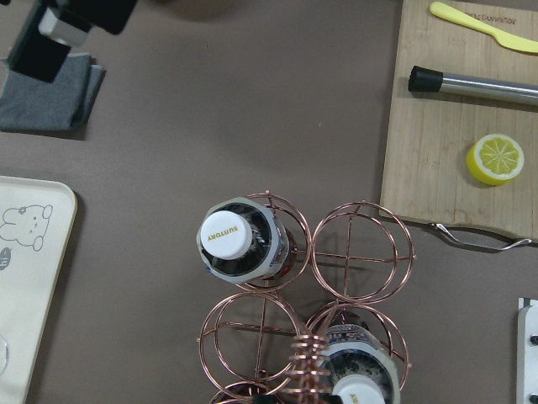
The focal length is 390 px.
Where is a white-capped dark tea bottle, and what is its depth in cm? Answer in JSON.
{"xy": [245, 244], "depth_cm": 28.8}
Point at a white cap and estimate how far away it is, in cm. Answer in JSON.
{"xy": [224, 231], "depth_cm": 29.1}
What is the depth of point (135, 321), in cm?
45.8
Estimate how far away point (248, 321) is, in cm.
45.4
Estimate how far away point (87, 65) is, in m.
0.552
